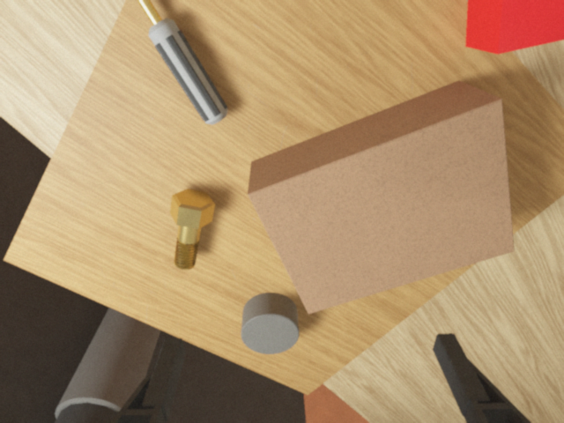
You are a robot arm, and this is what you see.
Report the distance the spot at pixel <561, 218> lies ahead of the fingertips along the gripper's heading. Tell me briefly. Roughly 19.1 centimetres.
Alignment to the block @ <513, 24>, two components please: lateral and vertical. Answer in a sentence. That's 12.9 centimetres right and 10.8 centimetres up.
Is the bolt positioned to the left or right of the gripper in this frame? Answer in a sentence. I'd say left.
Between the box @ <389, 196> and the screwdriver, which sits closer to the tool tip? Answer in a sentence. That's the box.
What planar nudge makes the fingers point straight at the spot at pixel <483, 40>? Answer in a sentence. It needs 12.3 centimetres right and 9.8 centimetres up.
Which way, and how far, should the hand shift sideways to be centered on the cylinder? Tell me briefly. Close to 2.1 centimetres left.
